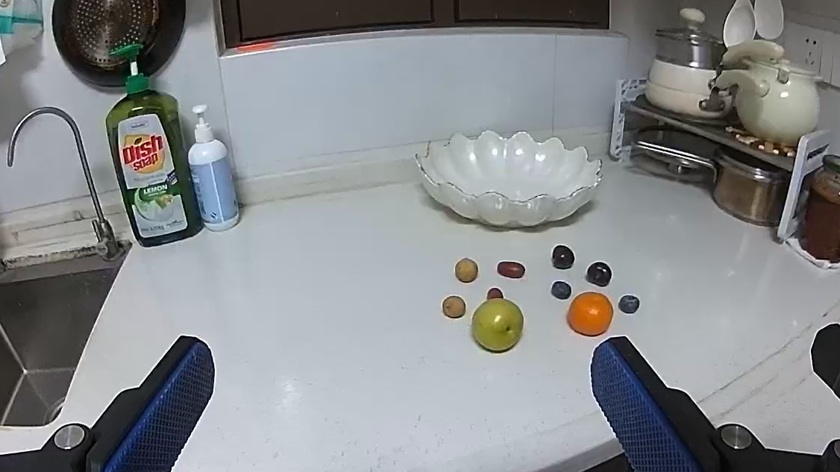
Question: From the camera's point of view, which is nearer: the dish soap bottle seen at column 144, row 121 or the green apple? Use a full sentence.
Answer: Comparing how far the dish soap bottle seen at column 144, row 121 and the green apple are from the camera, the nearer is the green apple.

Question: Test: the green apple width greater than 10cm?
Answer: no

